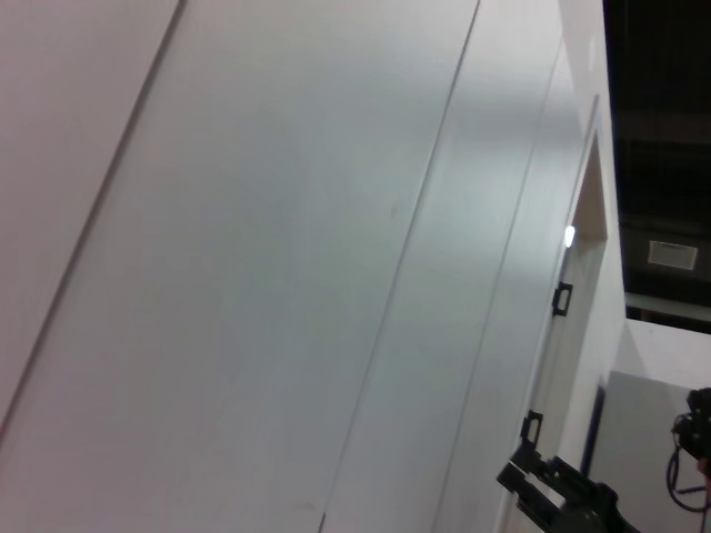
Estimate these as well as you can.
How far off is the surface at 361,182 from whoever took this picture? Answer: About 598 millimetres.
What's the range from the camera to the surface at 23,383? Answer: About 327 millimetres.
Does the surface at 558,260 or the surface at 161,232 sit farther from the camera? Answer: The surface at 558,260.
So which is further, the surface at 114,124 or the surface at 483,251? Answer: The surface at 483,251.
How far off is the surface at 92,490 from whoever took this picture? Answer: About 380 millimetres.
